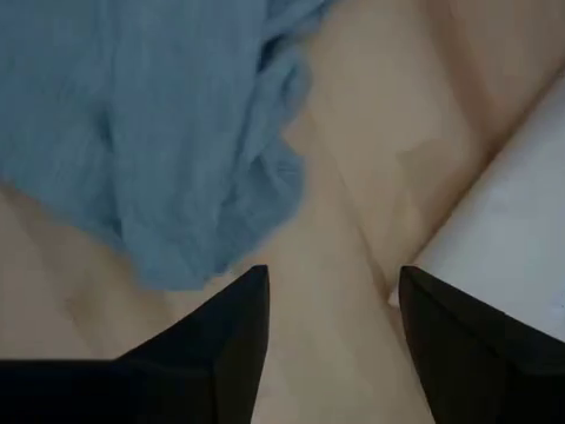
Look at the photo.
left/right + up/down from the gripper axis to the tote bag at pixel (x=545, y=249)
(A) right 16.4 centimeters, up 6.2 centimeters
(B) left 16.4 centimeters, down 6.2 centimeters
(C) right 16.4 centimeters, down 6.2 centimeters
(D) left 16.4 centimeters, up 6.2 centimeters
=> (C)
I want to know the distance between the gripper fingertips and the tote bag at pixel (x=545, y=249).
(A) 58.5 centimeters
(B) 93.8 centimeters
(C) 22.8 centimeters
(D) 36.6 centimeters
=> (C)
